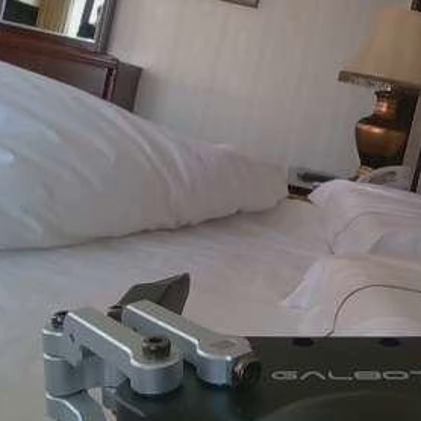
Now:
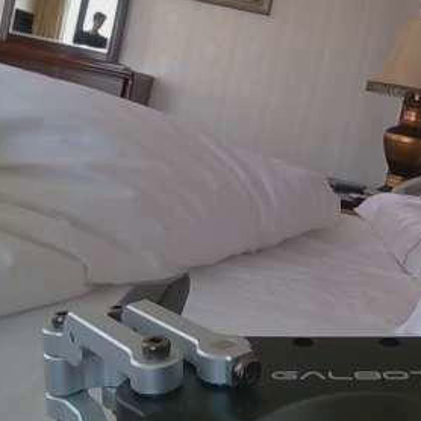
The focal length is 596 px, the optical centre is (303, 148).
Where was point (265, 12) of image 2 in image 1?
[253, 5]
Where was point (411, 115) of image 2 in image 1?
[382, 106]
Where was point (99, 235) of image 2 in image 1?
out of view
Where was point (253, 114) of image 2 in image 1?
[240, 106]
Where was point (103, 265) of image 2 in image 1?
out of view
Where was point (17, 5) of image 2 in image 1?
out of view
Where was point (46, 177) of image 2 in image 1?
out of view
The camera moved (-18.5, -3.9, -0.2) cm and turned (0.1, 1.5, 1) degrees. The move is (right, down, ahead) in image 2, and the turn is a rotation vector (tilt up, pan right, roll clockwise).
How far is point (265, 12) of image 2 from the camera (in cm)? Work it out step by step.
Match in image 1: (253, 5)
Lens distortion: small
Without the rotation = (253, 5) rotated by (-0.1, -1.5, -1) degrees = (235, 7)
Disparity in x = 235 - 265 = -30 px
Pixels from centre = 235 - 303 = -68 px
Depth = (focal length * move right - pixels from centre * move ahead) / disparity = (596 * (-18.5) - (-68) * (-0.2)) / (-30) = (-11026 - 13.6) / (-30) = -11039.6 / (-30) = 368.0 cm
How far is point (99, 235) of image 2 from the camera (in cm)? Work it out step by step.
Match in image 1: out of view, so can't triangulate
Estimated depth ≈ 75.4 cm
